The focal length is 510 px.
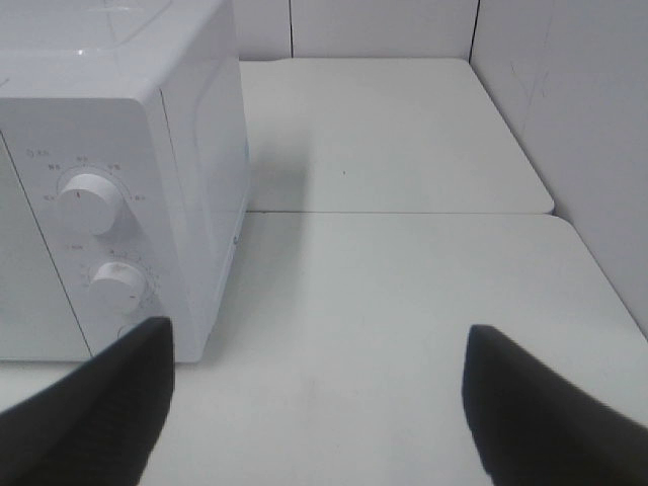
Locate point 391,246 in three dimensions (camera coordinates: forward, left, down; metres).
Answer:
(0.571, -0.075, 0.025)

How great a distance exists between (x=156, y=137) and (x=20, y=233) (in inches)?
4.89

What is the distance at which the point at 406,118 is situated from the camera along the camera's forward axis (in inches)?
32.52

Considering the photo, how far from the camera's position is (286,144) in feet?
2.484

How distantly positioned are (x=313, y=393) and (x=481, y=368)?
32.6 cm

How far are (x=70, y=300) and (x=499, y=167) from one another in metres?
0.554

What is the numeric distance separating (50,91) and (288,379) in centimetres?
27.7

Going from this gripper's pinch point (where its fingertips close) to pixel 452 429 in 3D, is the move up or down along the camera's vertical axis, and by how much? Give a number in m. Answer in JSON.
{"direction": "down", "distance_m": 0.126}

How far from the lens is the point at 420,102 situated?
0.877 meters

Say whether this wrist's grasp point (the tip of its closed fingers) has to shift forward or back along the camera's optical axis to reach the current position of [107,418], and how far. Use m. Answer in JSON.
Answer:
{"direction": "back", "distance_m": 0.038}

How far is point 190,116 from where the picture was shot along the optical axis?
382mm

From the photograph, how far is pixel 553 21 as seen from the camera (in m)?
0.642

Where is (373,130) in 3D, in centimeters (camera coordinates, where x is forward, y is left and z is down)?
(79.3, -7.6, -14.8)

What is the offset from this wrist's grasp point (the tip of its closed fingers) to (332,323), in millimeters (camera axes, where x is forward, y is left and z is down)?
(357, -7, 62)

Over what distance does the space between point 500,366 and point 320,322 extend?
383 millimetres

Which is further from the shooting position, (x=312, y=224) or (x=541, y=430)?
(x=312, y=224)

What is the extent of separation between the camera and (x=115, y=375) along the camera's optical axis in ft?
0.286

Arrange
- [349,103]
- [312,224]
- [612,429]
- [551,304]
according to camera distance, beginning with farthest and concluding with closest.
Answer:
1. [349,103]
2. [312,224]
3. [551,304]
4. [612,429]

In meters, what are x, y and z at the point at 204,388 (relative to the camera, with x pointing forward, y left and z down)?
(0.421, 0.100, 0.135)

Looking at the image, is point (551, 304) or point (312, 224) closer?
point (551, 304)

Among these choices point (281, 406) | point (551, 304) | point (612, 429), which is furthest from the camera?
point (551, 304)

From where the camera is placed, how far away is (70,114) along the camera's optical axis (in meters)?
0.297

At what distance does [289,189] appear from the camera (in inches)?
25.94

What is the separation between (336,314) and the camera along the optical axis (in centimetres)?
48.7

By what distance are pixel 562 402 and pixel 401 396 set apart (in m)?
0.347

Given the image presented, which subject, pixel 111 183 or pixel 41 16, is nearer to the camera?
pixel 111 183

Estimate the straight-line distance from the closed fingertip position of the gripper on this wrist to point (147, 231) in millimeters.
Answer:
256
